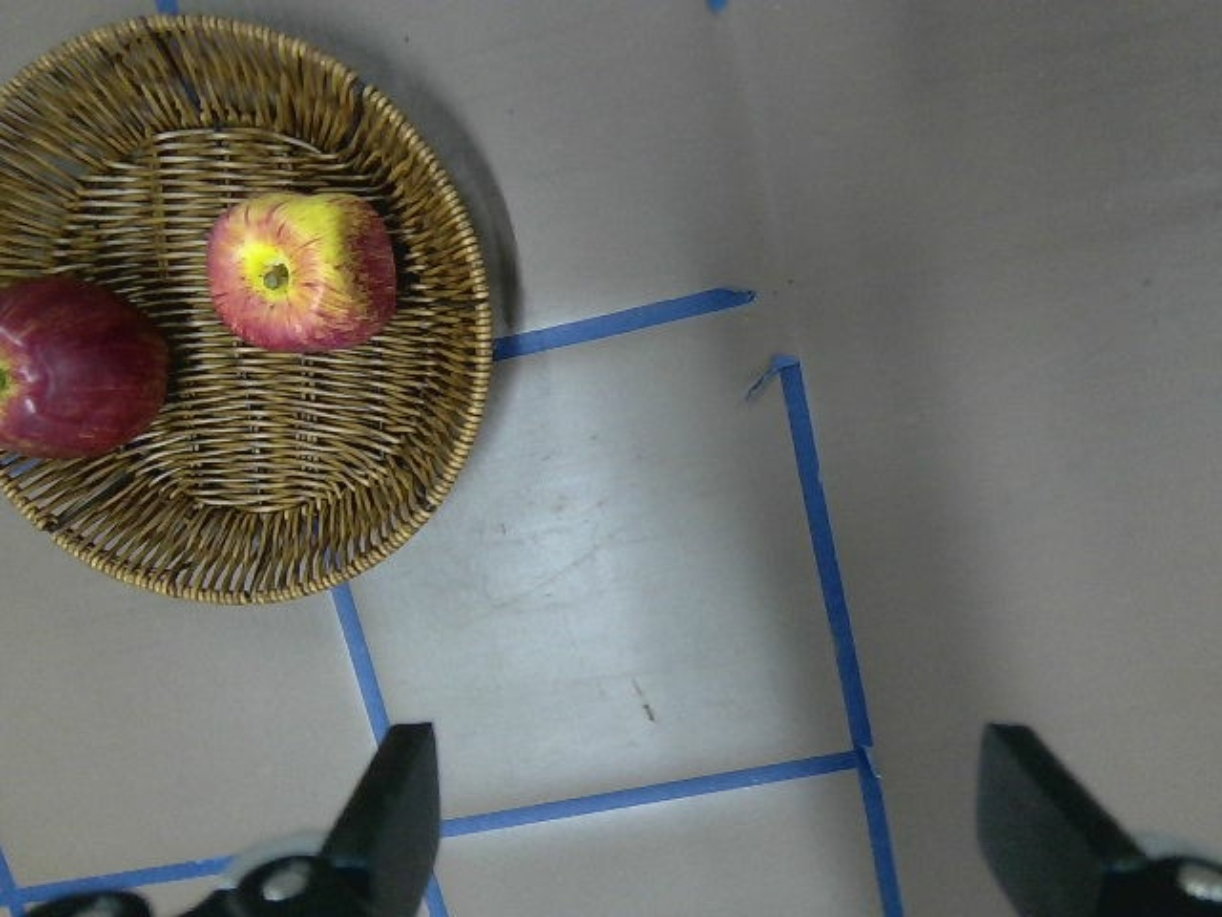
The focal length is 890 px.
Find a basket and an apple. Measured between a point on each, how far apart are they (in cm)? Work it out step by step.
Basket: at (287, 469), depth ~ 42.6 cm
Apple: at (298, 262), depth ~ 33.9 cm
Difference across the image ~ 8.8 cm
Depth difference = 42.6 - 33.9 = 8.7 cm
Total distance = sqrt(difference across the image**2 + depth difference**2) = sqrt(8.8**2 + 8.7**2) = 12.4 cm
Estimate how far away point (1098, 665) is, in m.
0.433
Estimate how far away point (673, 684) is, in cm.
44.7
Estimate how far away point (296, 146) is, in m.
0.393
